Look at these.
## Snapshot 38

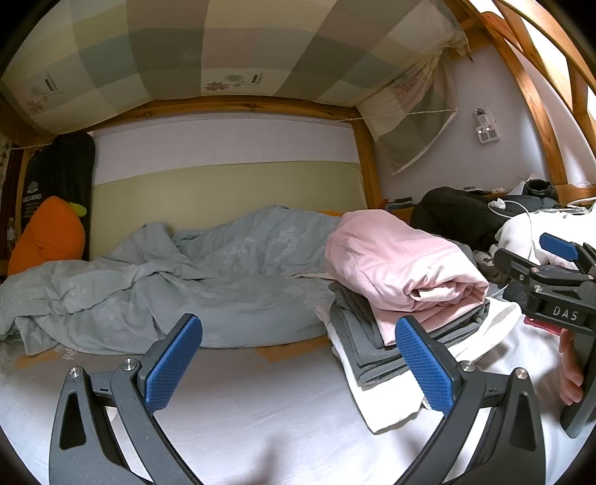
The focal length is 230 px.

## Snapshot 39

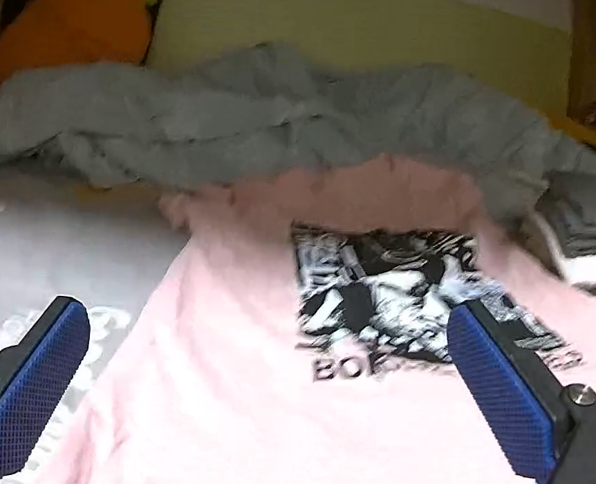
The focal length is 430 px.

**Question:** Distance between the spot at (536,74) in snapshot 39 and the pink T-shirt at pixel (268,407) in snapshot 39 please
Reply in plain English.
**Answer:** Roughly 147.9 centimeters.

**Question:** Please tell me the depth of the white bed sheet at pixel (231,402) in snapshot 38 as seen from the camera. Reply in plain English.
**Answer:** Its depth is about 22.4 centimeters.

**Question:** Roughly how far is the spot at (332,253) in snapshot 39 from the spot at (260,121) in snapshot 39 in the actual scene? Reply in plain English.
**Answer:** About 36.4 centimeters.

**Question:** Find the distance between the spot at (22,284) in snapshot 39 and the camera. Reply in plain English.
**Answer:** Approximately 30.0 centimeters.

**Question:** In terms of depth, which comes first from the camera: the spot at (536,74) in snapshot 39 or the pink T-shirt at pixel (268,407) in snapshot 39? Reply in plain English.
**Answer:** The pink T-shirt at pixel (268,407) in snapshot 39 is in front.

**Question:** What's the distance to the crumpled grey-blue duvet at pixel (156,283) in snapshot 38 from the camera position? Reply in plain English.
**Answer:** The depth is 45.1 centimeters.

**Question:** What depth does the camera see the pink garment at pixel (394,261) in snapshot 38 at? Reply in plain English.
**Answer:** 20.0 centimeters or so.

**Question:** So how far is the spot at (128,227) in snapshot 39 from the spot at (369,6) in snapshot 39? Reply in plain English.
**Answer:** It comes to 101.2 centimeters.

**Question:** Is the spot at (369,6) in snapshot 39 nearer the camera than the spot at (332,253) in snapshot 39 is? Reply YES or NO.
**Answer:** NO

